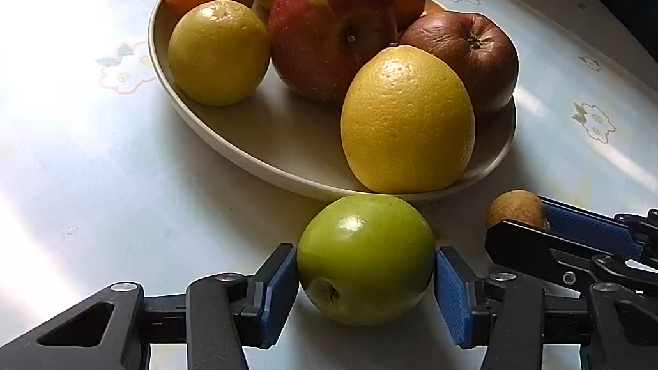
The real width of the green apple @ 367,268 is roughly 4.1 cm.
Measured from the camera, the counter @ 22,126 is 17.1 cm away.
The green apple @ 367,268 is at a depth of 12.9 cm.
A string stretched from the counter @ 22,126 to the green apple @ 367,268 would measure 16.4 cm.
